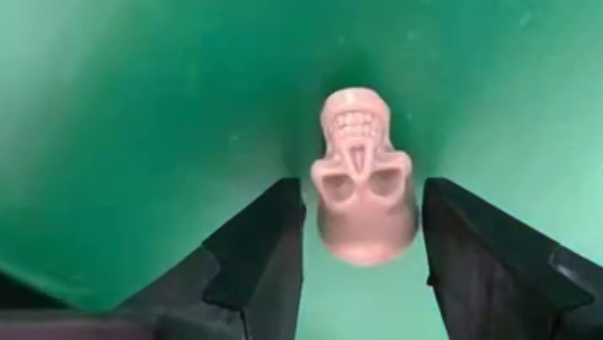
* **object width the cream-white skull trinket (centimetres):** 1.9
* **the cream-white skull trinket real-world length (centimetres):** 3.5
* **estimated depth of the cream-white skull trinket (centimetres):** 9.9
